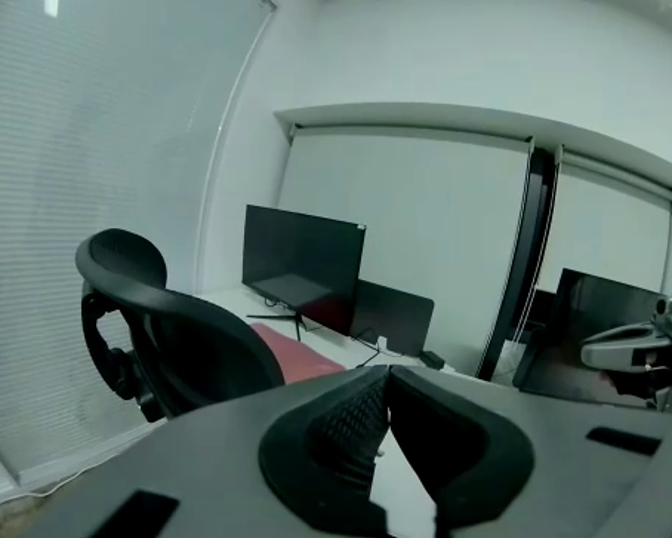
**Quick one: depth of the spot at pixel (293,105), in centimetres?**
Approximately 108.3 cm.

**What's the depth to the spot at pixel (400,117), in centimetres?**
Roughly 87.6 cm from the viewpoint.

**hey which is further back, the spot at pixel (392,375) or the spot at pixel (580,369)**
The spot at pixel (580,369) is deeper.

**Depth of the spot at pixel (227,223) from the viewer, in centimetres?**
The spot at pixel (227,223) sits about 116.2 cm away.

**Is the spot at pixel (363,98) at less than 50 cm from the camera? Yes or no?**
no

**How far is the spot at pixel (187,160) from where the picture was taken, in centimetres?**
The depth is 92.3 cm.

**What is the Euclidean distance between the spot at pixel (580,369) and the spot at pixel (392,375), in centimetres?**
The distance is about 68.0 cm.

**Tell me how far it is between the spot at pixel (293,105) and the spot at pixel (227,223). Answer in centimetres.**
Close to 72.6 cm.

